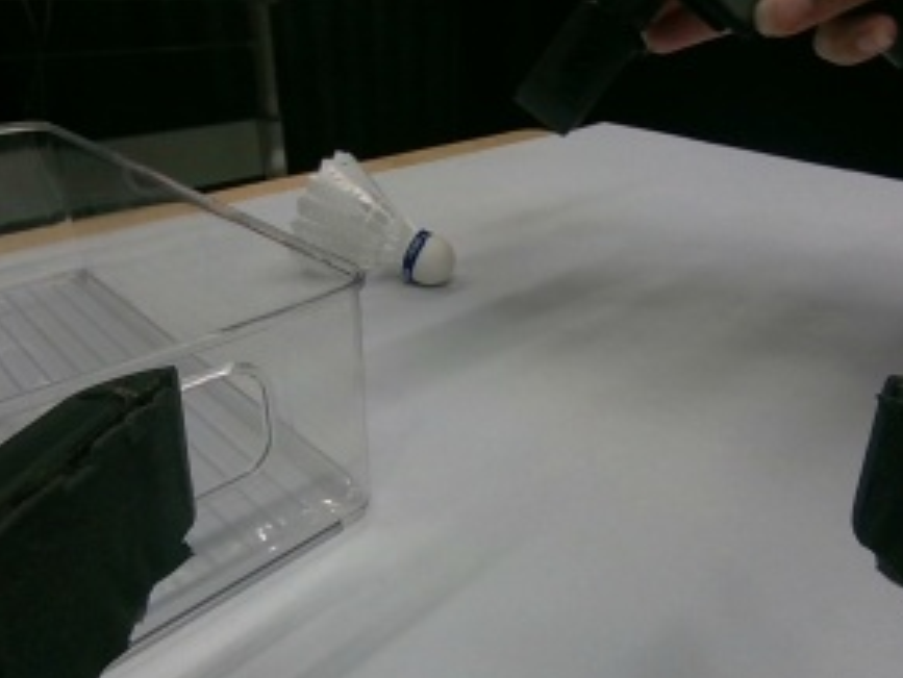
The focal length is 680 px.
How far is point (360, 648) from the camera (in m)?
0.172
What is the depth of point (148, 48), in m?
1.427
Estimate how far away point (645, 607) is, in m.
0.185
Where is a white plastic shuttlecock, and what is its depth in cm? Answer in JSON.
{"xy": [351, 223], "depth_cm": 34.5}
